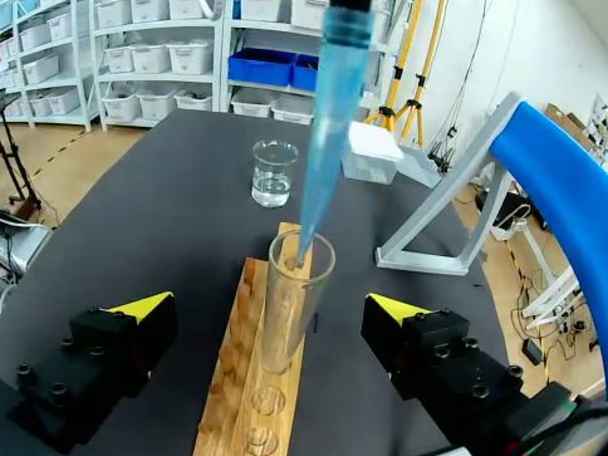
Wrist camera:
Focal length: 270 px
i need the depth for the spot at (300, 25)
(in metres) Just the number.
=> 1.24
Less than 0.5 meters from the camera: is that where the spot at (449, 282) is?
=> yep
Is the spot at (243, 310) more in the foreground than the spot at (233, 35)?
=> yep
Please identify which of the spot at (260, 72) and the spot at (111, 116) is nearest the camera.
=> spot at (260, 72)
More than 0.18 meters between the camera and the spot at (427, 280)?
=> yep
